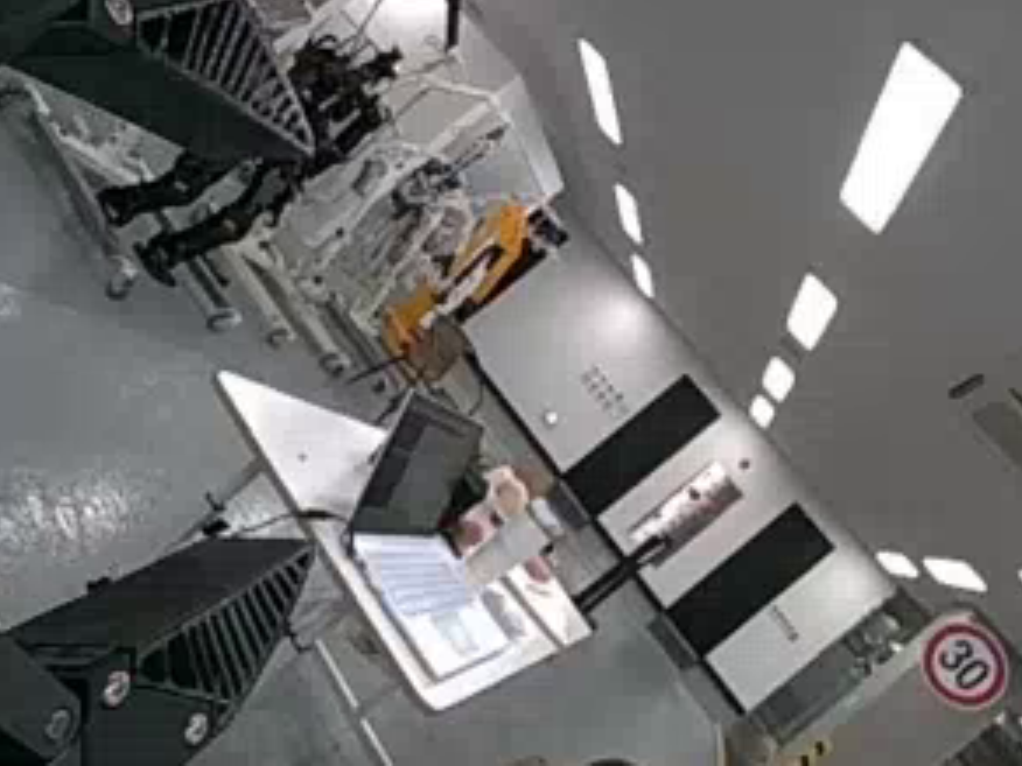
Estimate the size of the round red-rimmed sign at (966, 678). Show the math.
Actual span ≈ 44.5 cm
Opposite edges: (966, 624), (966, 708)
Apparent span = 708 − 624 = 84 px
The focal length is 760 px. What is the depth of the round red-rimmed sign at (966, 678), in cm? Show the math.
Depth = focal length × actual span ÷ apparent span = 760 × 44.5 ÷ 84 = 402.6 cm
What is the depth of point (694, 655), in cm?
908.1
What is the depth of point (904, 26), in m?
2.66
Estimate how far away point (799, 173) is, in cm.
411.2
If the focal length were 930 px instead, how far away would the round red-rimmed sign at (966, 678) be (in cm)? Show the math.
Depth = focal length × actual span ÷ apparent span = 930 × 44.5 ÷ 84 = 492.7 cm
